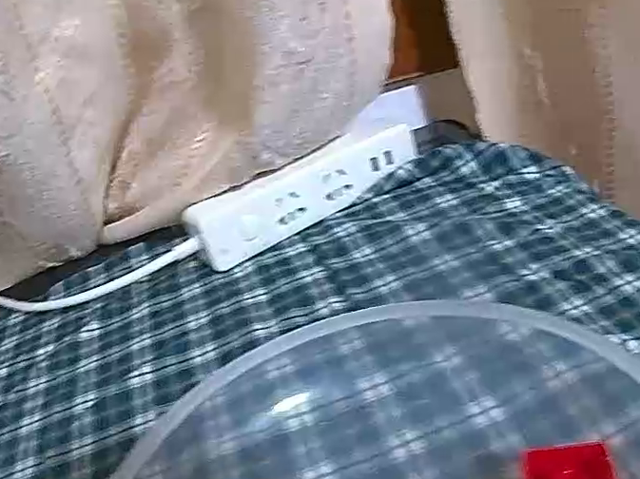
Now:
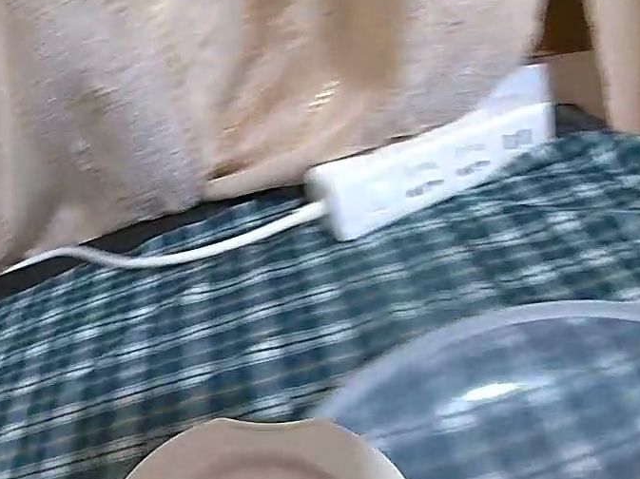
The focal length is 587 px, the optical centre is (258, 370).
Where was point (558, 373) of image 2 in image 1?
[392, 369]
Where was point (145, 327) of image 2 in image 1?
[47, 363]
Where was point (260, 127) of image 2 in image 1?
[146, 173]
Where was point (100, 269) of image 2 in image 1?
[12, 314]
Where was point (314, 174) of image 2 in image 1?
[188, 213]
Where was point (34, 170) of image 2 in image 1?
out of view
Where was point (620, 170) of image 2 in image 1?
[482, 178]
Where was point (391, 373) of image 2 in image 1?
[227, 382]
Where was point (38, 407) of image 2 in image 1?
out of view
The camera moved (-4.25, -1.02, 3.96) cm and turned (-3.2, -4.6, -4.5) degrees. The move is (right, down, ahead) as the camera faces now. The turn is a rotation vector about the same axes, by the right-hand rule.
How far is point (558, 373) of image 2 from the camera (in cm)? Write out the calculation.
In image 1: (392, 369)
Lens distortion: too large to triangulate
Estimated depth ≈ 22.6 cm
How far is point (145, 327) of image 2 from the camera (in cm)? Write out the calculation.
In image 1: (47, 363)
Lens distortion: too large to triangulate
Estimated depth ≈ 35.5 cm
